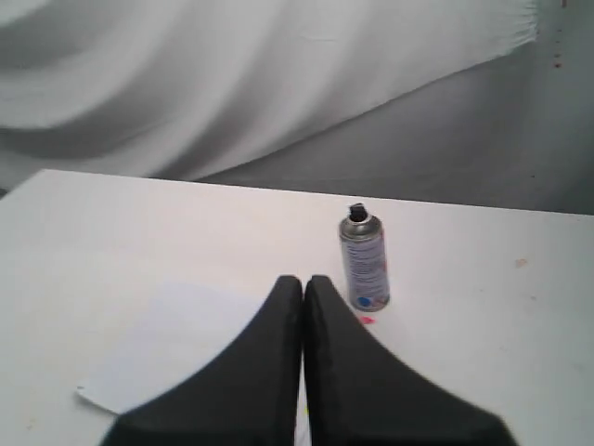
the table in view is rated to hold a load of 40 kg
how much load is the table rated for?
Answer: 40 kg
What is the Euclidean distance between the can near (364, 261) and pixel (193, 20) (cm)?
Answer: 74 cm
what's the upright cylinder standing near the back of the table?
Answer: a spray can
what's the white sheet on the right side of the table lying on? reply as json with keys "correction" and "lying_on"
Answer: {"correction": "the white sheet is on the left side, not the right", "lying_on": "the table"}
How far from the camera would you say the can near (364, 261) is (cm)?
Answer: 60 cm
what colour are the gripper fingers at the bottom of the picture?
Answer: black
